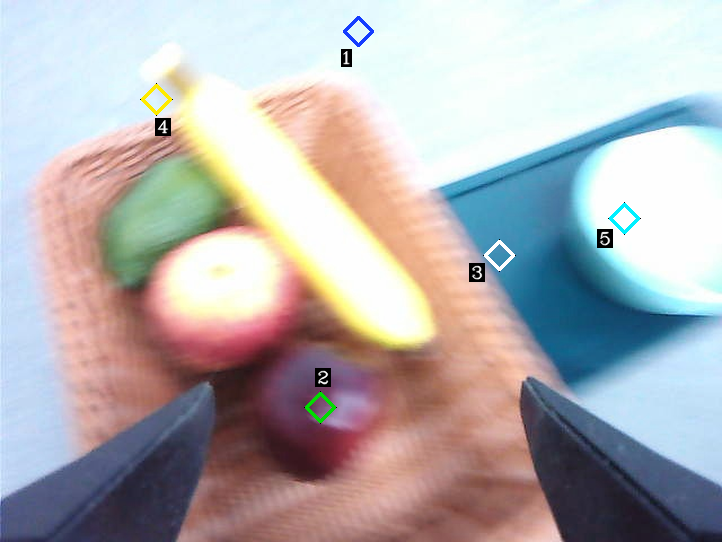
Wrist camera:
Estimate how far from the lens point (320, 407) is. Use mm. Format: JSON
{"value_mm": 221}
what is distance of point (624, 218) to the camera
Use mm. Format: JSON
{"value_mm": 350}
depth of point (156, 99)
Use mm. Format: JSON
{"value_mm": 399}
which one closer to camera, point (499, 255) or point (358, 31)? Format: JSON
{"value": "point (499, 255)"}
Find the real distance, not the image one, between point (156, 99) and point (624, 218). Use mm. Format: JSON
{"value_mm": 355}
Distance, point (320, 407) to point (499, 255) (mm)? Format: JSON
{"value_mm": 175}
